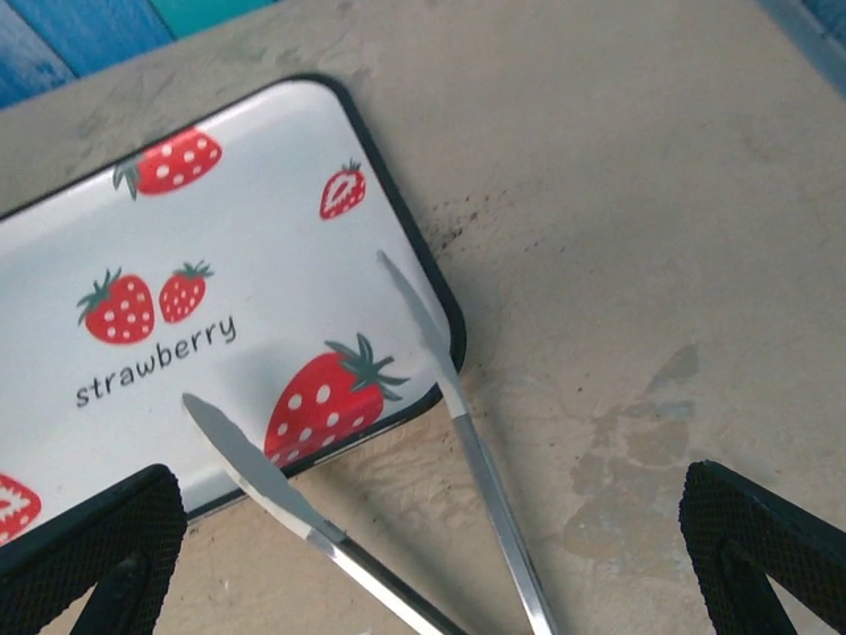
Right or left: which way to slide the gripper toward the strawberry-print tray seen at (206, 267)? Relative to the gripper, the strawberry-print tray is on the left.
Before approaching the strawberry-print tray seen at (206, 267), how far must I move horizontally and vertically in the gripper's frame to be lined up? The sideways and vertical offset from the gripper's axis to the strawberry-print tray seen at (206, 267) is 14.5 cm left and 5.5 cm down.
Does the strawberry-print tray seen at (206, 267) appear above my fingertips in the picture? Yes.
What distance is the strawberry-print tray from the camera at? The camera sees the strawberry-print tray at a depth of 33.4 cm.
